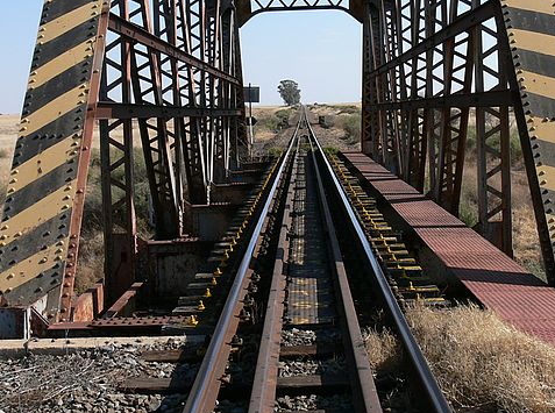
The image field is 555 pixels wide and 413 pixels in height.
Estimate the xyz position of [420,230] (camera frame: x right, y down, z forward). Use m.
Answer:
(1.67, 0.28, 8.09)

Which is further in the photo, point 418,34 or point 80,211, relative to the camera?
point 418,34

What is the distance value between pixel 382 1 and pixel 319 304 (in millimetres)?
15929

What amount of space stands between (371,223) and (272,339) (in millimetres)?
5184

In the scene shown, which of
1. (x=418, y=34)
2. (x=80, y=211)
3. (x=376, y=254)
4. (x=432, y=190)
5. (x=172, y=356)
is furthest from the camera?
(x=418, y=34)

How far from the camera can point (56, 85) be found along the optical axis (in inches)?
275

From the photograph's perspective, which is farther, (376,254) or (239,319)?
(376,254)

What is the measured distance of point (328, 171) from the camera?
18.4 meters

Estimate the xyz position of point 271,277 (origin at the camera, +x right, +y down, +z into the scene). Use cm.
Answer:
(-6, 71, 705)

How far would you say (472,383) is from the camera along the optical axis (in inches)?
152

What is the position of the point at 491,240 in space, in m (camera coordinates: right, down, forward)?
(2.67, 0.42, 8.64)

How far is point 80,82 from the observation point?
690 cm

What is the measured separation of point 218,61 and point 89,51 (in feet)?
43.7

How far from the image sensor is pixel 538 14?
23.4 ft

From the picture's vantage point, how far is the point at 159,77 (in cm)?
1005

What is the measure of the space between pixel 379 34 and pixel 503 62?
14.8 meters

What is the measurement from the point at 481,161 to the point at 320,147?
796 inches

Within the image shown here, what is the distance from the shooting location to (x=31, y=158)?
6.66 m

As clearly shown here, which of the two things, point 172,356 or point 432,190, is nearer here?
point 172,356

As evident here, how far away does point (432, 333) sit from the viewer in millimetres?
4660

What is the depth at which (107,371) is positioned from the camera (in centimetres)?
458

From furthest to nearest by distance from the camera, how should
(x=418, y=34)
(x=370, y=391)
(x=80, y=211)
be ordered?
(x=418, y=34), (x=80, y=211), (x=370, y=391)

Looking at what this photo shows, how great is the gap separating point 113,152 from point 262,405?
3219cm
